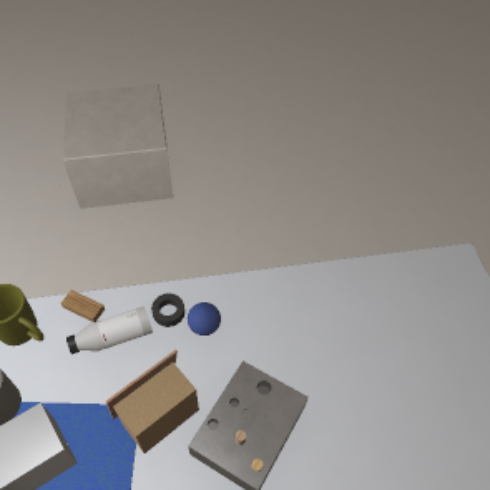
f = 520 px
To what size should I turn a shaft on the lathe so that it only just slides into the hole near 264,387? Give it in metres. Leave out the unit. 0.023
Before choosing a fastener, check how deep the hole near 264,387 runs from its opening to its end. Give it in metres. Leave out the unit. 0.021
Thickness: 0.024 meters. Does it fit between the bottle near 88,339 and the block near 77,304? No
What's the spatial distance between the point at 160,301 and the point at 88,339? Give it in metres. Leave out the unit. 0.139
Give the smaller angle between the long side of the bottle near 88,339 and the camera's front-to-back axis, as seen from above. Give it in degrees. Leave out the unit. 65
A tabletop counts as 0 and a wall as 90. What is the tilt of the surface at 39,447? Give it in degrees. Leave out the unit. 0
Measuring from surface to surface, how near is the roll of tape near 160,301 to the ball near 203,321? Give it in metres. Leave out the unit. 0.014
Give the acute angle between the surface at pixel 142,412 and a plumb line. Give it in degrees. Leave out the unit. 90
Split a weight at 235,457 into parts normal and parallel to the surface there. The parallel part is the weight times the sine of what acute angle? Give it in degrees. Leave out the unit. 0
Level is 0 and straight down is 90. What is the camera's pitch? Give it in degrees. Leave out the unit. 53
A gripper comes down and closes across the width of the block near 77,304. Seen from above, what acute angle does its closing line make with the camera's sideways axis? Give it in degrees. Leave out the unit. 66
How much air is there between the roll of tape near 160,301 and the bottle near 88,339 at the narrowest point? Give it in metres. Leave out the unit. 0.010
